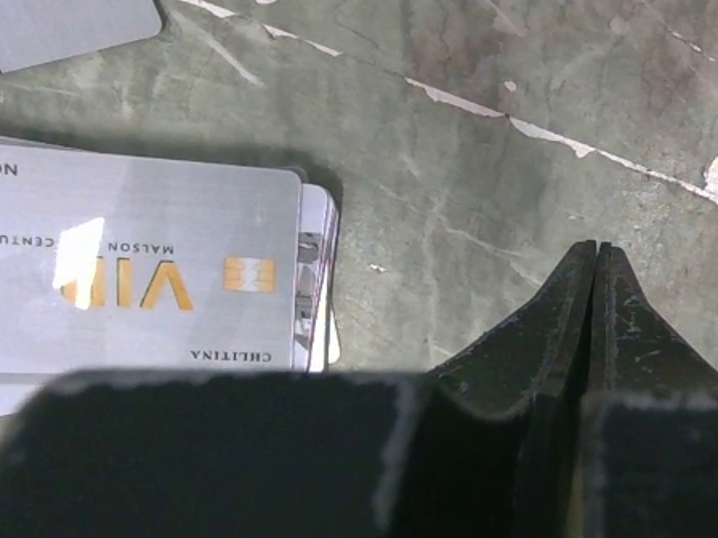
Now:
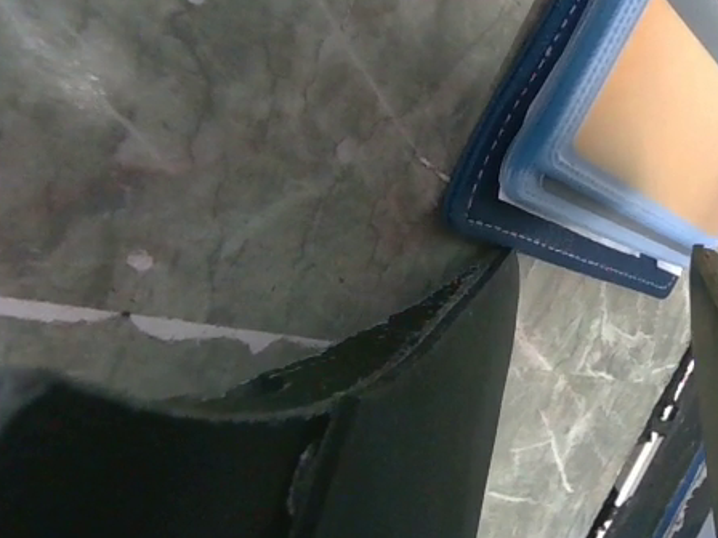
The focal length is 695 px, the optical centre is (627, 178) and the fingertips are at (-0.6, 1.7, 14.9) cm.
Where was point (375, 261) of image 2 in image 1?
[652, 106]
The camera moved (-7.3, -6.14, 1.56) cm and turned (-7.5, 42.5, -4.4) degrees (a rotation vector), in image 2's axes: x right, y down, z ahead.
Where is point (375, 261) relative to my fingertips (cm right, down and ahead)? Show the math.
Same point in image 1: (652, 106)
Lens distortion: small
Corrected for the turn = (652, 106) rotated by (7.5, -42.5, 4.4) degrees = (39, -53)
Parallax in x = 39 - 375 = -336 px
Pixels from centre = 39 - 627 = -588 px
Depth = (focal length × move right - pixels from centre × move ahead) / parallax = (695 × (-7.3) - (-588) × 1.56) / (-336) = (-5073.5 - (-917.28)) / (-336) = -4156.22 / (-336) = 12.4 cm
Right of the camera = (x - centre x) × depth / focal length = (375 - 627) × 12.4 / 695 = -4.5 cm
Down from the camera = (y - centre y) × depth / focal length = (261 - 178) × 12.4 / 695 = 1.5 cm
From the fingertips = (right, down, depth) - fingertips = (-4.5, 1.5, 12.4) - (-0.6, 1.7, 14.9) = (-3.9, -0.2, -2.5) cm
If I closed now, would that point be between the fingertips? no
